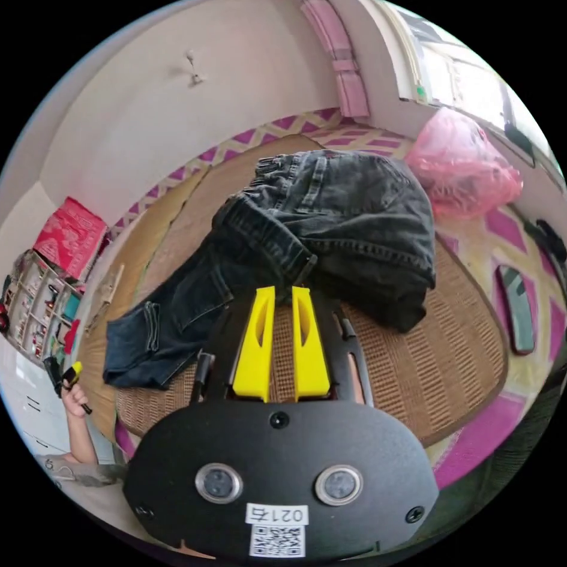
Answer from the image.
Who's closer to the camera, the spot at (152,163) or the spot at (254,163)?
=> The spot at (254,163).
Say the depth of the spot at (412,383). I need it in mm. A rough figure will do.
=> 169 mm.
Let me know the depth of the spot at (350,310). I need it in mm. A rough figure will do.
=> 256 mm.
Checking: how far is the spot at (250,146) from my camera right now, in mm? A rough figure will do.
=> 1165 mm.
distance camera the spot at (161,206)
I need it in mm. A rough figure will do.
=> 1112 mm.
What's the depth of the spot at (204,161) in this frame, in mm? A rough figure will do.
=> 1232 mm.
